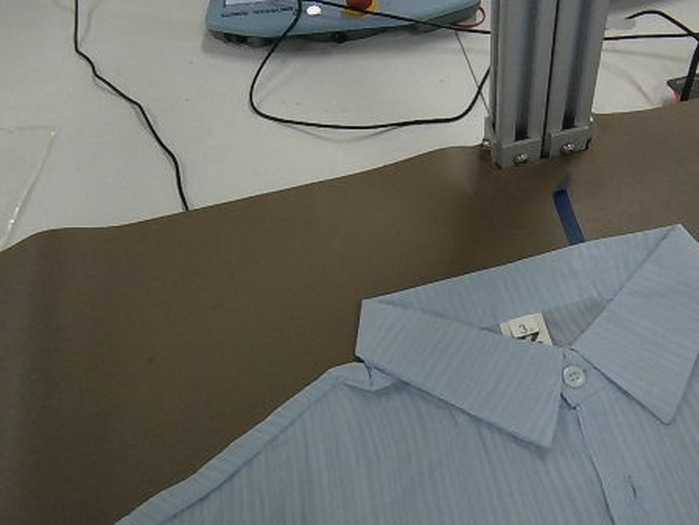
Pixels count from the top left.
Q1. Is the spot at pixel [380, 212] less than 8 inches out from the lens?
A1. Nope.

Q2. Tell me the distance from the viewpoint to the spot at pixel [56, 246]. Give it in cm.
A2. Close to 51.2 centimetres.

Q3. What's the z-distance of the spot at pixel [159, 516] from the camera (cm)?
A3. Around 39.1 centimetres.

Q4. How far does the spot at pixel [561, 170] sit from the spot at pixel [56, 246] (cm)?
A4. The distance is about 35.5 centimetres.

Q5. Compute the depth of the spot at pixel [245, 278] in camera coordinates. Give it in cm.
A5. I'd say 47.8 centimetres.

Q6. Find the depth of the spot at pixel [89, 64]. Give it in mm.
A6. Maybe 815 millimetres.

